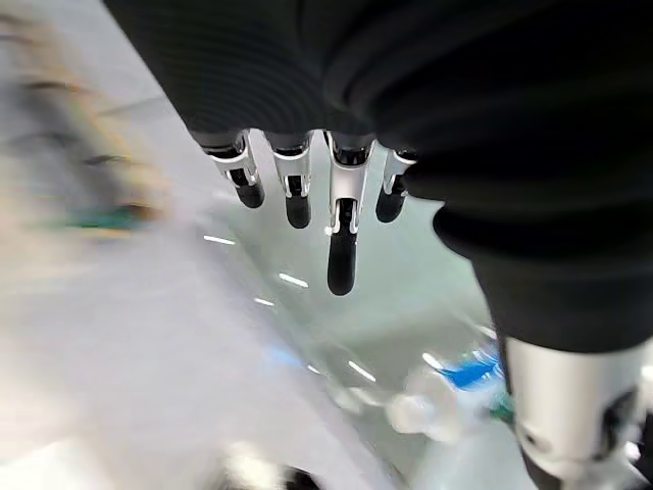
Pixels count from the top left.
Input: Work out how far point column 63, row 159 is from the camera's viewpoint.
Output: 461 millimetres
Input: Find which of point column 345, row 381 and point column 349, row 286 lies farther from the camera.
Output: Point column 345, row 381
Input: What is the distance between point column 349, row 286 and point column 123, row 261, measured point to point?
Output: 426 millimetres
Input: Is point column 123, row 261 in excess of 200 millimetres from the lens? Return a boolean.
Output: True
